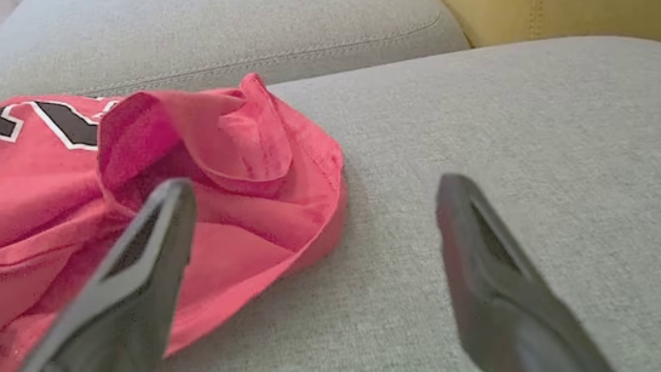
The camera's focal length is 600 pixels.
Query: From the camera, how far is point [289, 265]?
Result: 22.5 centimeters
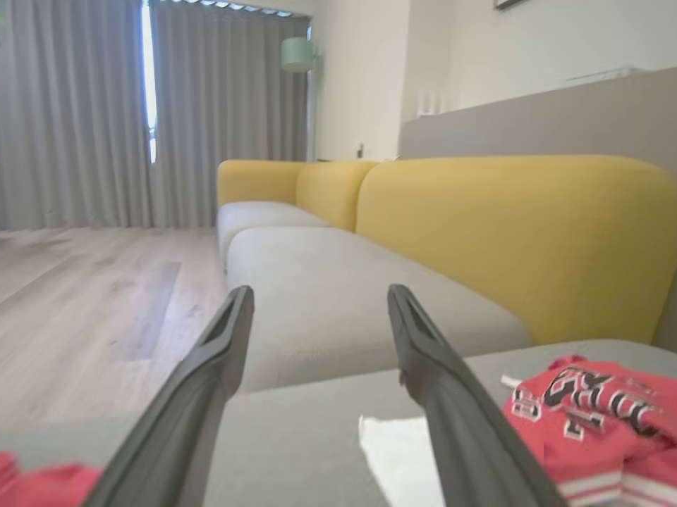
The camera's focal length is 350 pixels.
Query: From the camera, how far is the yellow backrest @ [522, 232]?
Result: 79.1 centimeters
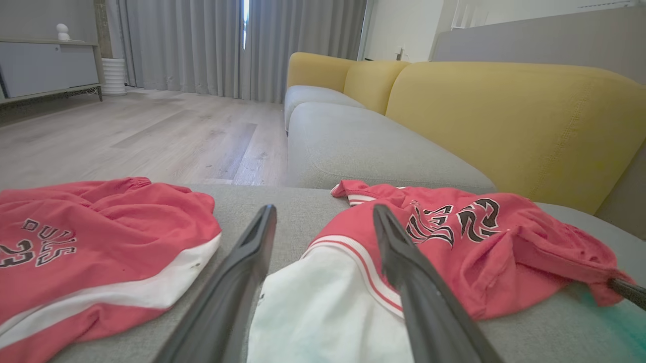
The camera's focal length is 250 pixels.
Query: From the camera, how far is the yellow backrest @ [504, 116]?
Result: 72.9 centimeters
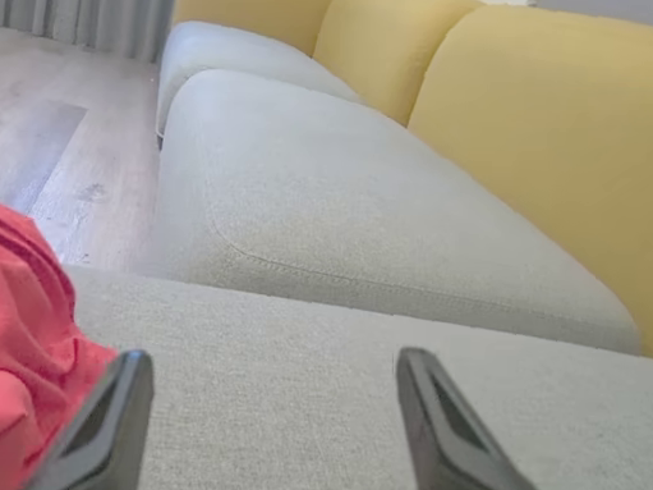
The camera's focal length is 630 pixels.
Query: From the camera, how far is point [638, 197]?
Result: 89.1 centimeters
